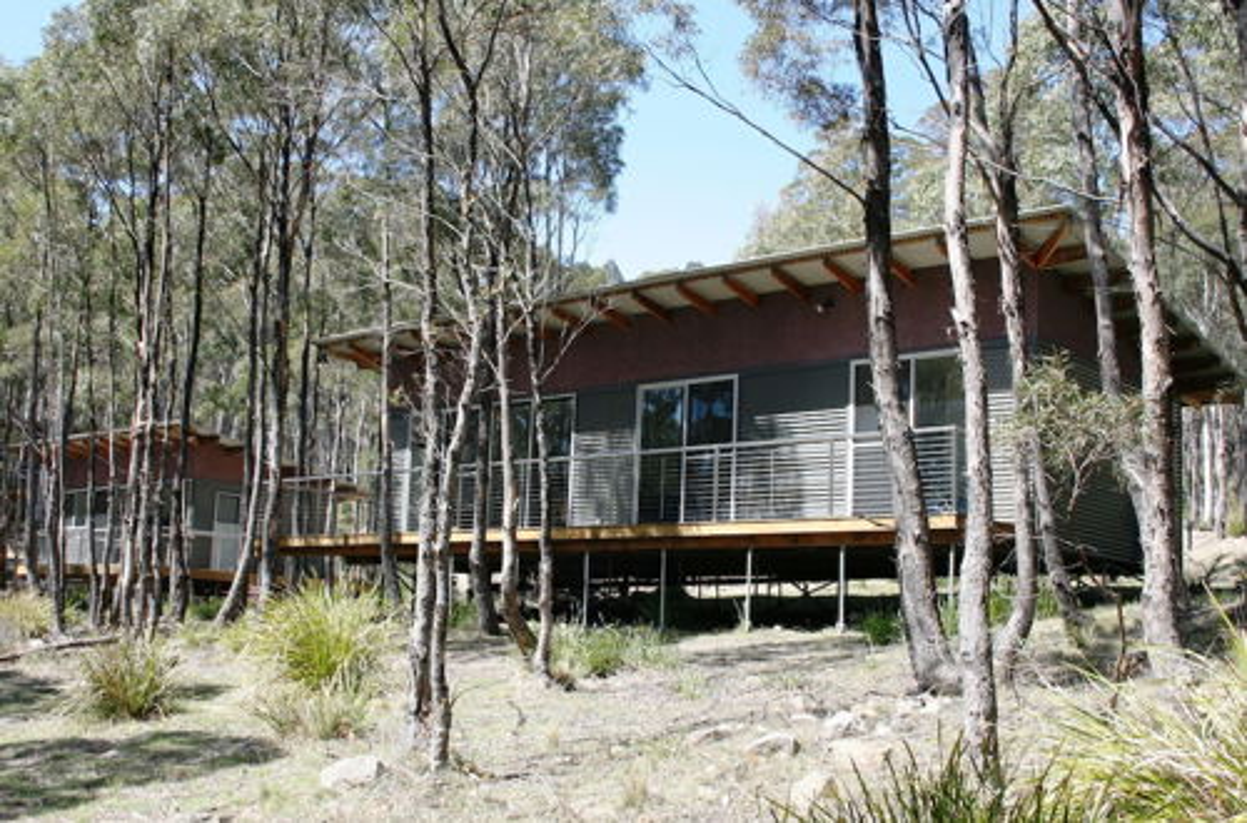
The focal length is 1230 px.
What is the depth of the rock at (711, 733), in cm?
805.5
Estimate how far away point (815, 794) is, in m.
6.123
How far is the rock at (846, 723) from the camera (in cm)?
787.5
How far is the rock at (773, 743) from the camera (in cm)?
737.5
